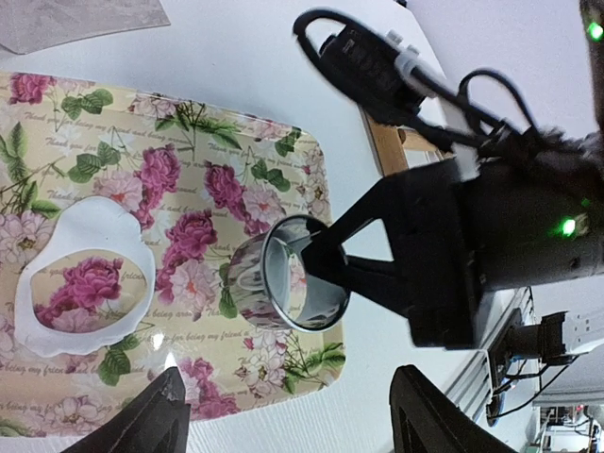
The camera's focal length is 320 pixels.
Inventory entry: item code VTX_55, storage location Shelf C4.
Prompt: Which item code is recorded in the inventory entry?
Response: VTX_55

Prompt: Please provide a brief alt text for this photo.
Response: Robot gripper with a clear cup above a floral tray

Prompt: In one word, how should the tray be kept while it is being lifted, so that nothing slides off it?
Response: Level

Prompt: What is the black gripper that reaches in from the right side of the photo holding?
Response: A transparent cup

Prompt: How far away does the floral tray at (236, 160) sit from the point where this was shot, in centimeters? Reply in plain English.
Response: Approximately 23.9 centimetres.

